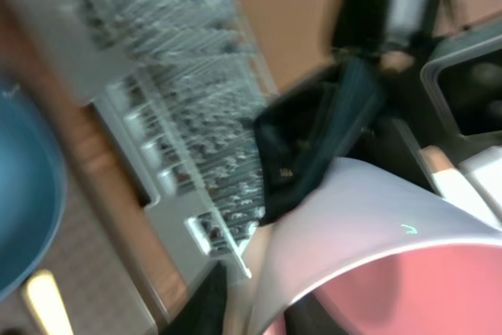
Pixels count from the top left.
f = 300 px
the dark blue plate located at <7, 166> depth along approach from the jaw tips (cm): 17
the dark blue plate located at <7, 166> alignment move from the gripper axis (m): 0.22 to the left, 0.05 down
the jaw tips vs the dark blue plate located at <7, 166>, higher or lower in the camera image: lower
